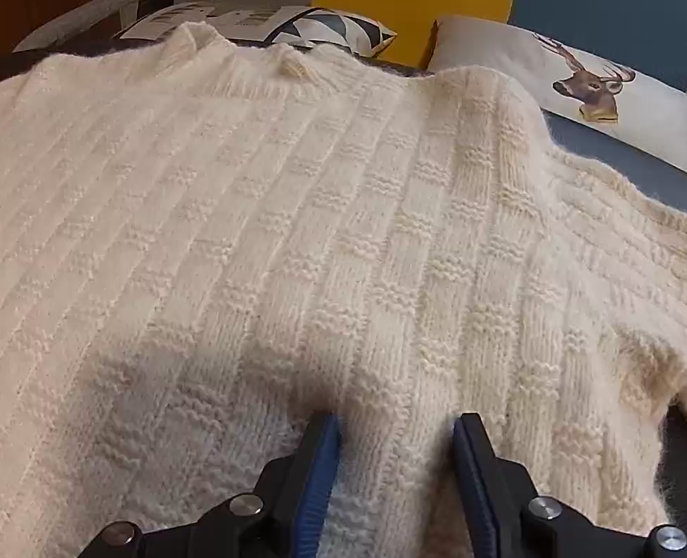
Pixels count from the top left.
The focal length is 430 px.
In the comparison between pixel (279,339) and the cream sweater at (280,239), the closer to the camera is pixel (279,339).
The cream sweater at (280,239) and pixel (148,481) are 96 mm apart.
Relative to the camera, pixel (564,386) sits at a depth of 119 mm.
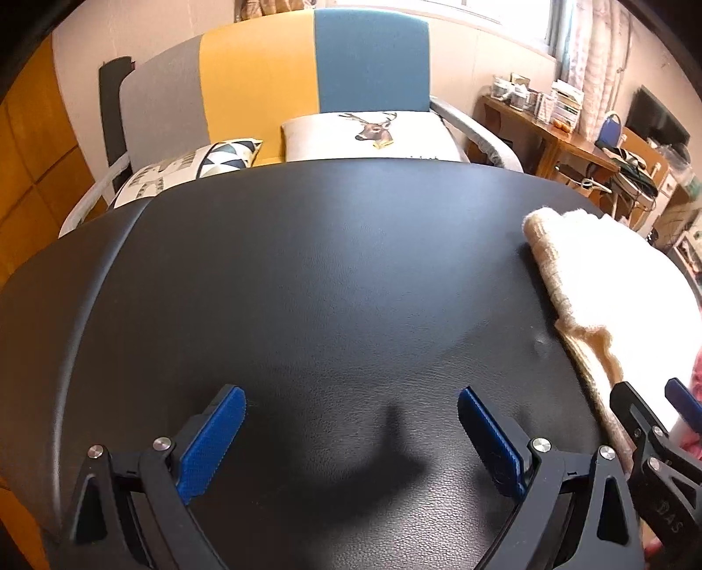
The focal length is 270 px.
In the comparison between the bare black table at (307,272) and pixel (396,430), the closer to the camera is pixel (396,430).
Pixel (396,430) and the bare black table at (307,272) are 150 mm apart.
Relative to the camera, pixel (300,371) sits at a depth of 183 mm.
